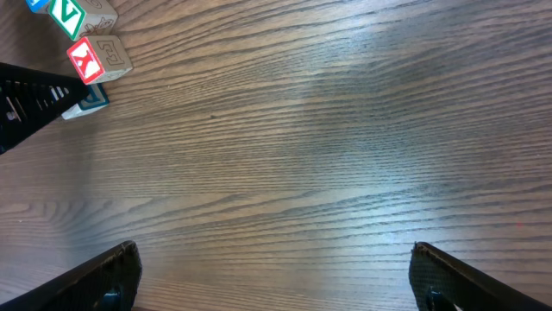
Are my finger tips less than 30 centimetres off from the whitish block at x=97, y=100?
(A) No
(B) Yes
B
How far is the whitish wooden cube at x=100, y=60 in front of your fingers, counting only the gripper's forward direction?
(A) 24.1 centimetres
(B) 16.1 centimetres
B
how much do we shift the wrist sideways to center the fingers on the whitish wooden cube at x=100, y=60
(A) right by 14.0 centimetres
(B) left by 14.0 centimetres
B
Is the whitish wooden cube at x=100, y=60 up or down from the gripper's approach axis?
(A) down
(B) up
B
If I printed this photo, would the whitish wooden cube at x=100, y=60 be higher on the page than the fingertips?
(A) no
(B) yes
B
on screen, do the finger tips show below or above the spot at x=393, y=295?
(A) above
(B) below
A
